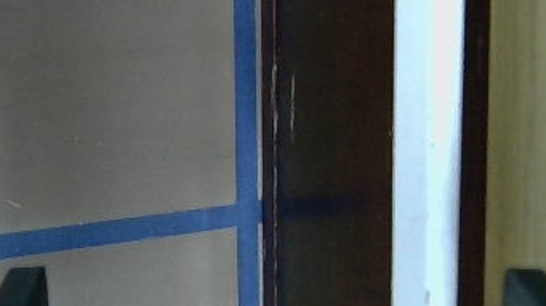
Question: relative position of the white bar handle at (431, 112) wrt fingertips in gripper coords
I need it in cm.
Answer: right: 3.3, then up: 2.7, then back: 0.5

